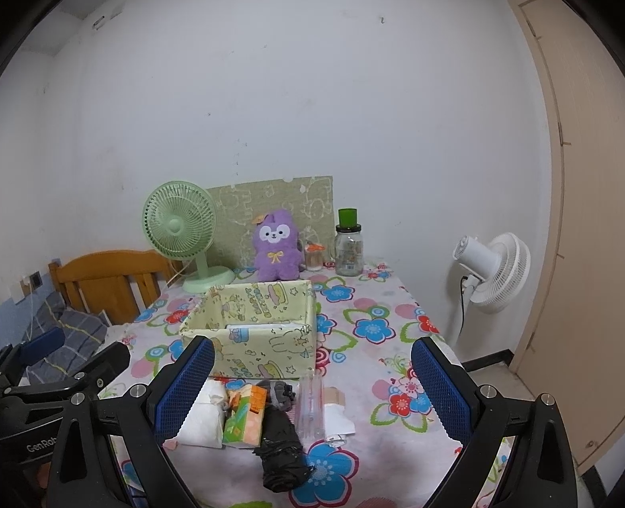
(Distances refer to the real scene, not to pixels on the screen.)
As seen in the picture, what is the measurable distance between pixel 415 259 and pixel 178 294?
0.802 m

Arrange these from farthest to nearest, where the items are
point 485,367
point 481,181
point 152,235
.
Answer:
point 485,367 → point 481,181 → point 152,235

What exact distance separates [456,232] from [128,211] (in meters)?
1.254

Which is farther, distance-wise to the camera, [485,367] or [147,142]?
[485,367]

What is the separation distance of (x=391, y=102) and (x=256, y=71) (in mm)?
453

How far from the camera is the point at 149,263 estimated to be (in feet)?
2.551

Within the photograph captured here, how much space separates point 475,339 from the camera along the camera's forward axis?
964 mm

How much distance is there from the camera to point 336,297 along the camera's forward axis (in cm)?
58.0

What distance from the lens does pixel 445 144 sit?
71.1 cm

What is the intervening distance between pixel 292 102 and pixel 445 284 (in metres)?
0.864

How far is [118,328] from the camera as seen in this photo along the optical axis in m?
0.633

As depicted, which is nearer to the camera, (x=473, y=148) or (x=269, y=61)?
(x=269, y=61)

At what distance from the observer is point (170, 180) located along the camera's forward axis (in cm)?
72.7

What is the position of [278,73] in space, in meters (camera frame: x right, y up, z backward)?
(-0.109, 0.589, -0.634)

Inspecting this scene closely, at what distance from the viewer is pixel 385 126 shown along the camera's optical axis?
27.52 inches

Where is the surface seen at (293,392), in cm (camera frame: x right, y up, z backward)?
(-2.7, -19.7, -31.1)

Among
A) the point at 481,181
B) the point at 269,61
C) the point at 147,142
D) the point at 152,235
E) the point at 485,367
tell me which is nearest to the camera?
the point at 152,235

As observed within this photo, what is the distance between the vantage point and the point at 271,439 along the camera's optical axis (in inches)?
8.05

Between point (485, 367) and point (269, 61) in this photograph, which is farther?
point (485, 367)

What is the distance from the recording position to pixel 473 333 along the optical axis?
3.120ft

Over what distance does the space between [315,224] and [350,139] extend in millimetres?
303

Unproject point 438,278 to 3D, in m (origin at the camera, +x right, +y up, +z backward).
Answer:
(0.491, -0.088, -0.860)

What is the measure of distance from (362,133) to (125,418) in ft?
2.694
